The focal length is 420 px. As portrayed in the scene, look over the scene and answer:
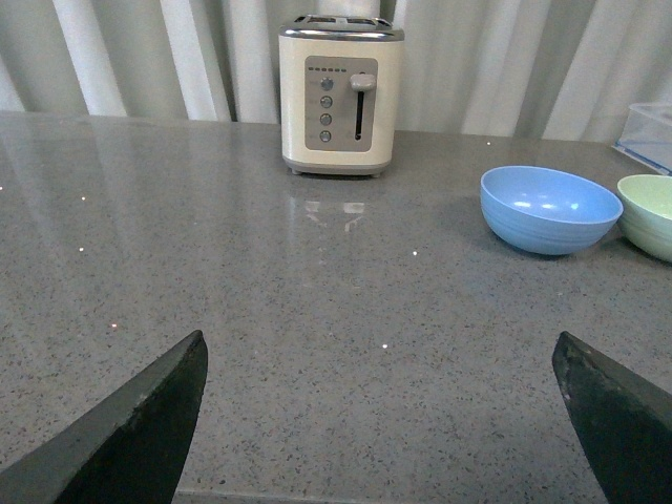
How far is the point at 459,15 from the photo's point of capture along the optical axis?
69.4cm

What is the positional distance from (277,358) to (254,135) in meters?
0.55

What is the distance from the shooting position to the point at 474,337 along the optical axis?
32.2 centimetres

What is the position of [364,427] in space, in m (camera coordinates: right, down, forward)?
(0.018, 0.102, 0.251)

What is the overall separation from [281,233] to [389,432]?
0.26m

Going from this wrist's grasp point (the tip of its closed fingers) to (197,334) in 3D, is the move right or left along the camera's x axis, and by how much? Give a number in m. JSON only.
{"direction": "left", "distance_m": 0.041}

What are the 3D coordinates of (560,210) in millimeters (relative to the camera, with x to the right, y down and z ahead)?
(249, -53, 461)

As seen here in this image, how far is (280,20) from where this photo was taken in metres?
0.70

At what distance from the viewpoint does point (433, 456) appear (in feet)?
0.78

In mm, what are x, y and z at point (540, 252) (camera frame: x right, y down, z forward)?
(201, -6, 410)

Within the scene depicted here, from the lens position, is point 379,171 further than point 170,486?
Yes

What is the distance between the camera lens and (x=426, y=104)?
0.77 meters

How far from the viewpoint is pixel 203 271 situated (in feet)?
1.26

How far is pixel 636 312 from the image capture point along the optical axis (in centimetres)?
35.5

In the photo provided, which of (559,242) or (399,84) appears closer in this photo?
(559,242)

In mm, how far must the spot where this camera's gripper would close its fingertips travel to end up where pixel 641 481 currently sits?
57

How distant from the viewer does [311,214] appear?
1.605ft

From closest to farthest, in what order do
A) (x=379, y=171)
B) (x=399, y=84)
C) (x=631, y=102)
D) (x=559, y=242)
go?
(x=559, y=242) < (x=399, y=84) < (x=379, y=171) < (x=631, y=102)

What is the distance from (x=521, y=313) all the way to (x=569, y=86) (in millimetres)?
572

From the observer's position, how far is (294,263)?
403mm

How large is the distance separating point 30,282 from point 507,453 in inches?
15.54

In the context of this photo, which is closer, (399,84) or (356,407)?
(356,407)

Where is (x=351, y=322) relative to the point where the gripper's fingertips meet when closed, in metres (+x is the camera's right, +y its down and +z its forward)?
(0.003, 0.030, 0.229)

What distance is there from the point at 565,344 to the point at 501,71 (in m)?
0.74

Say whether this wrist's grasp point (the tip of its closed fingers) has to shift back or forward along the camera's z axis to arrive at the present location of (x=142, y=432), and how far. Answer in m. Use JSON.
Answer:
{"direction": "back", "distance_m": 0.029}

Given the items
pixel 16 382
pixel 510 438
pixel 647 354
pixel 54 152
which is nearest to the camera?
pixel 510 438

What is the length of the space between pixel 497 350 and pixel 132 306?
0.29 meters
